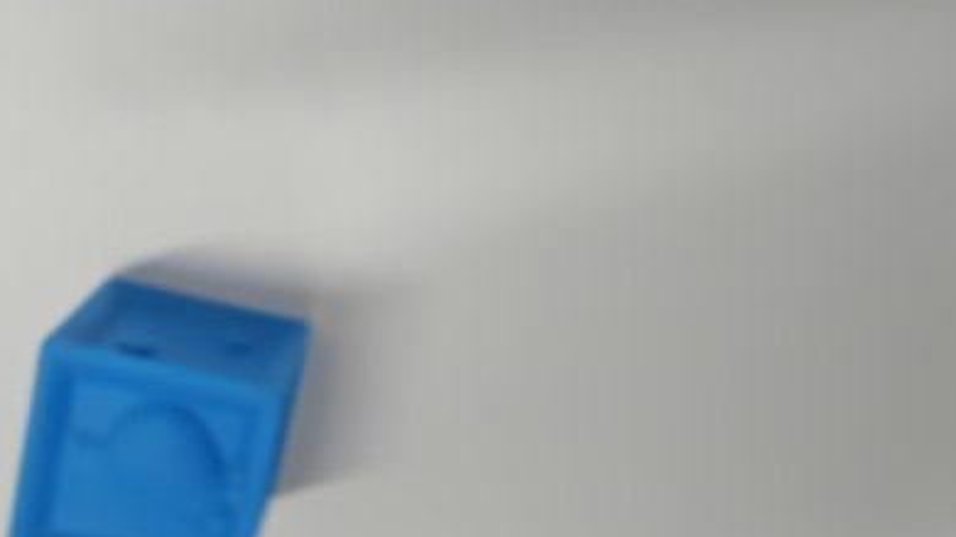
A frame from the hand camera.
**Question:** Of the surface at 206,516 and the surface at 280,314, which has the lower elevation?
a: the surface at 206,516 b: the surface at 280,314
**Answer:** b

